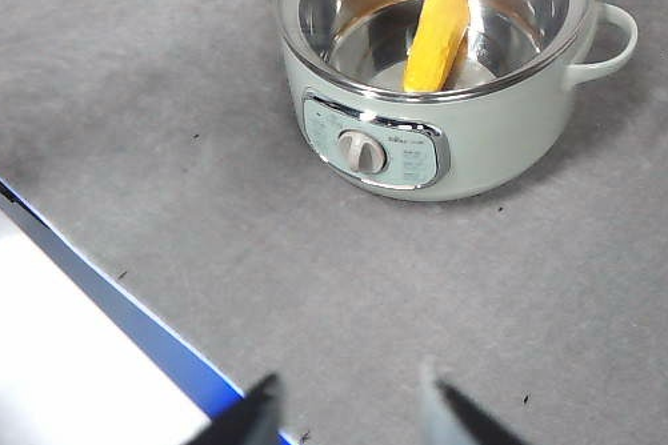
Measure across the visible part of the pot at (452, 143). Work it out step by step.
Physical size ≈ 22.2 cm
Edges: (288, 77), (603, 77)
Size in the image = 603 - 288 = 315 px
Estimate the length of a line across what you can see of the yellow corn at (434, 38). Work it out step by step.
Physical size ≈ 3.8 cm
Edges: (416, 33), (458, 45)
Size in the image = √((458 - 416)² + (45 - 33)²) = 44 px
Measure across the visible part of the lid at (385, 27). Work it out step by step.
Physical size ≈ 21.0 cm
Edges: (280, 27), (580, 27)
Size in the image = 580 - 280 = 300 px
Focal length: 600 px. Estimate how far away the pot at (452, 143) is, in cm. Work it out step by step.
Depth = focal length · physical size / size in the image = 600 · 22.2 / 315 = 42.3 cm
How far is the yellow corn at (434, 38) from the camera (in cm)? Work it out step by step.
Depth = focal length · physical size / size in the image = 600 · 3.8 / 44 = 51.8 cm
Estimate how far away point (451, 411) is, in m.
0.110
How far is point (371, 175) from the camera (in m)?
0.445
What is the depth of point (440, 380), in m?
0.441
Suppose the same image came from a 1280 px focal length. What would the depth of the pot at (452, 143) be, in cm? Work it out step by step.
Depth = focal length · physical size / size in the image = 1280 · 22.2 / 315 = 90.2 cm
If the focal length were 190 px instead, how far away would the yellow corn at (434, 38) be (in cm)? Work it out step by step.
Depth = focal length · physical size / size in the image = 190 · 3.8 / 44 = 16.4 cm
